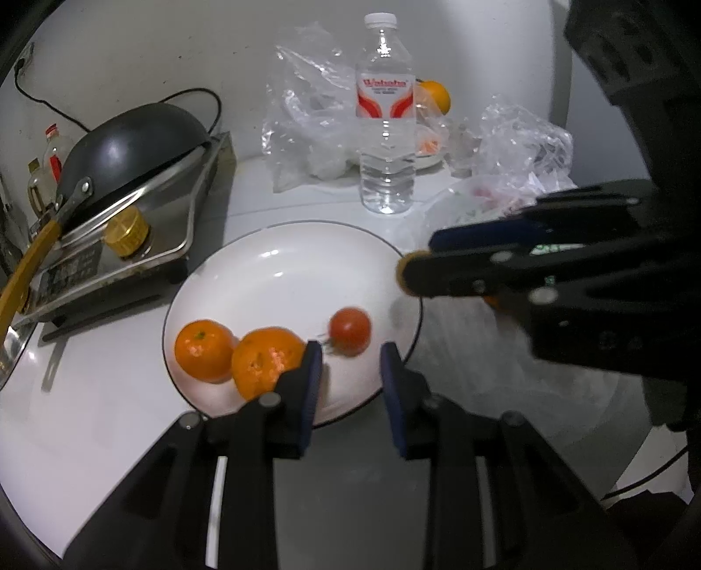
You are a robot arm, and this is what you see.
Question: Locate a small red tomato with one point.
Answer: [349, 329]

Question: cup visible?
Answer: No.

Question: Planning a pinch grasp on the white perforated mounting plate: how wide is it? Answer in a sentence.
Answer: I'd need a view that shows the white perforated mounting plate, and this one doesn't.

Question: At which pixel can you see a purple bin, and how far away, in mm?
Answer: I don't see any purple bin in this image.

